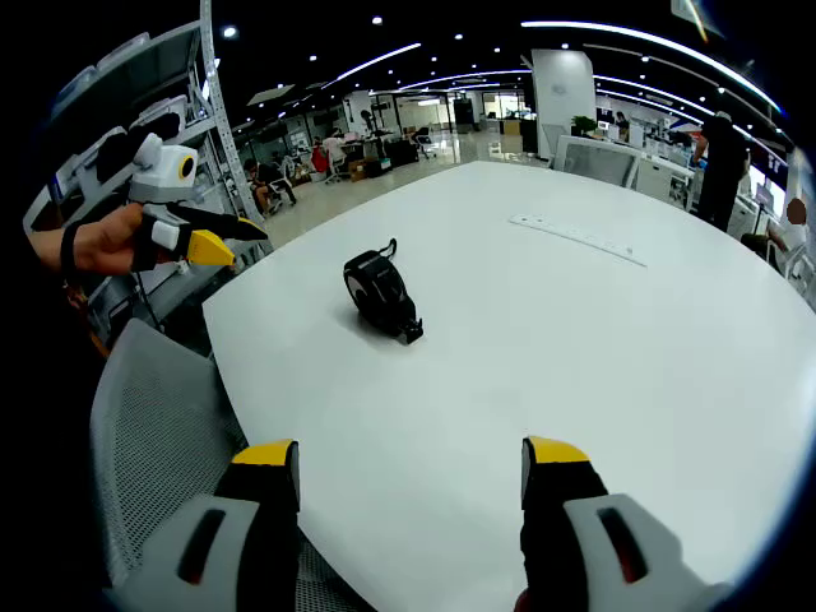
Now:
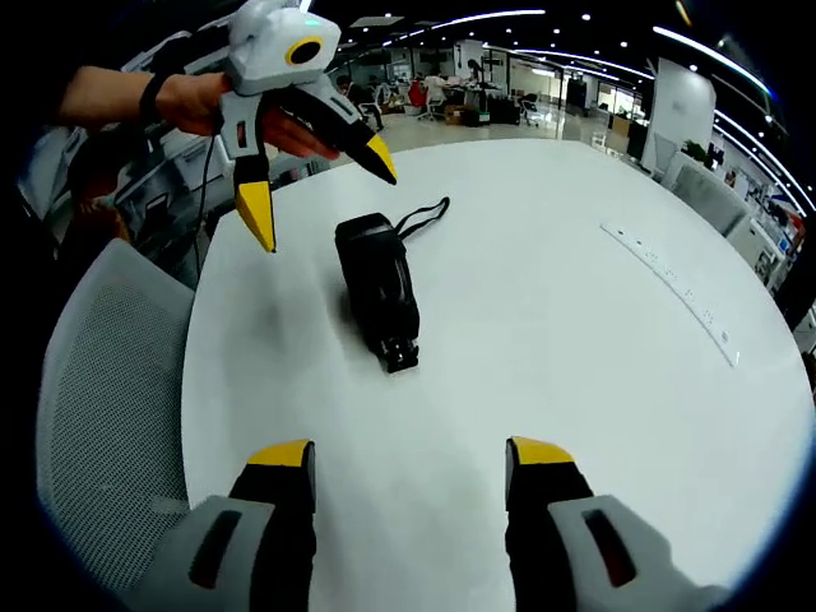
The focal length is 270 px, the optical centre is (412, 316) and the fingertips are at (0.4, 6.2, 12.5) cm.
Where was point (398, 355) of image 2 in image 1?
[410, 329]
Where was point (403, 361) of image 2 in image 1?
[414, 332]
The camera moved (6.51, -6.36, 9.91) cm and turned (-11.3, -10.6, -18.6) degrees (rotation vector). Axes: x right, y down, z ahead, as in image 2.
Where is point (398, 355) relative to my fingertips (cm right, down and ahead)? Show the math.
Match in image 1: (410, 329)
Lens distortion: small
Corrected for the turn = (410, 329) rotated by (11.3, 10.6, 18.6) degrees = (465, 283)
Parallax in y = 283 - 355 = -72 px
Pixels from centre = 283 - 316 = -33 px
Depth = (focal length * move down - pixels from centre * move ahead) / parallax = (270 * (-6.36) - (-33) * 9.91) / (-72) = (-1717.2 - (-327.03)) / (-72) = -1390.17 / (-72) = 19.3 cm
Right of the camera = (x - centre x) * depth / focal length = (398 - 412) * 19.3 / 270 = -1.0 cm
Down from the camera = (y - centre y) * depth / focal length = (355 - 316) * 19.3 / 270 = 2.8 cm
From the fingertips = (right, down, depth) - fingertips = (-1.0, 2.8, 19.3) - (0.4, 6.2, 12.5) = (-1.4, -3.4, 6.8) cm
Between the fingers? no
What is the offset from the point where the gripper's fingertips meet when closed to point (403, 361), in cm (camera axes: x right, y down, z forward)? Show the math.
Match in image 1: (414, 332)
Lens distortion: small
Corrected for the turn = (414, 332) rotated by (11.3, 10.6, 18.6) degrees = (467, 287)
Parallax in y = 287 - 361 = -74 px
Pixels from centre = 287 - 316 = -29 px
Depth = (focal length * move down - pixels from centre * move ahead) / parallax = (270 * (-6.36) - (-29) * 9.91) / (-74) = (-1717.2 - (-287.39)) / (-74) = -1429.81 / (-74) = 19.3 cm
Right of the camera = (x - centre x) * depth / focal length = (403 - 412) * 19.3 / 270 = -0.6 cm
Down from the camera = (y - centre y) * depth / focal length = (361 - 316) * 19.3 / 270 = 3.2 cm
From the fingertips = (right, down, depth) - fingertips = (-0.6, 3.2, 19.3) - (0.4, 6.2, 12.5) = (-1.0, -3.0, 6.8) cm
Between the fingers? no
